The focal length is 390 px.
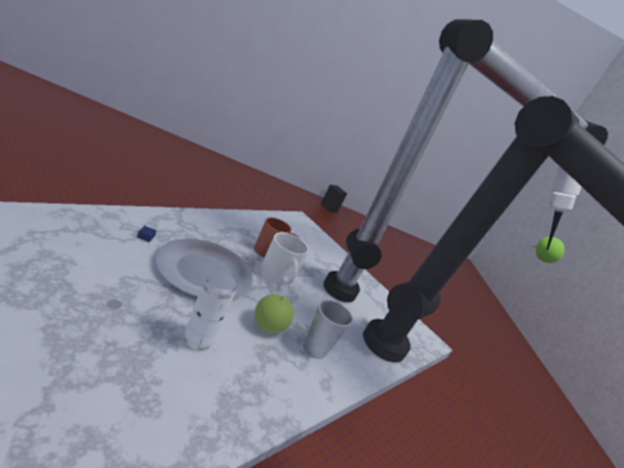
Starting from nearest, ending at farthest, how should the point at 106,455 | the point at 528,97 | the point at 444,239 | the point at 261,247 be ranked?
the point at 106,455 < the point at 444,239 < the point at 528,97 < the point at 261,247

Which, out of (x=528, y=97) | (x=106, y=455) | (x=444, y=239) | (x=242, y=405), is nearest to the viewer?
(x=106, y=455)

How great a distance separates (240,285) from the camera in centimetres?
84.2

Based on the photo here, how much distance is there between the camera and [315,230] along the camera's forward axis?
1.281 m

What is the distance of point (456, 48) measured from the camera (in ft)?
2.362

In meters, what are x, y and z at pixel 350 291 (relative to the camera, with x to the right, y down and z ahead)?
(0.096, 0.142, 0.970)

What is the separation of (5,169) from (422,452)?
274.0 cm

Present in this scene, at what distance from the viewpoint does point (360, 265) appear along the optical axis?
935mm

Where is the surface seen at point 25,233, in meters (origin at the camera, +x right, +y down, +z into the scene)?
(-0.528, -0.001, 0.721)

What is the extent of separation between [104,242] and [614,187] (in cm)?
90.0

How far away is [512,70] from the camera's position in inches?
30.93

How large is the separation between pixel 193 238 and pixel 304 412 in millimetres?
495

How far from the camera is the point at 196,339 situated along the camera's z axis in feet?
2.110

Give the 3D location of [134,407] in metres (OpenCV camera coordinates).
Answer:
(-0.242, 0.235, 0.531)

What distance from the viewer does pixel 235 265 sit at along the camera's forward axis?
2.948 feet

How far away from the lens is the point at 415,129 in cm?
80.8

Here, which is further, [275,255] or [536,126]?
[275,255]

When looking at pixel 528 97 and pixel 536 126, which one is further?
pixel 528 97

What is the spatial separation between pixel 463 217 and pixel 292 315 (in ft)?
1.227

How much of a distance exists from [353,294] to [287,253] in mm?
211

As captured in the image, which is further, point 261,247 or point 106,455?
point 261,247

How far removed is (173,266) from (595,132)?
3.317ft

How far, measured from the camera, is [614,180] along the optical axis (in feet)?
1.907
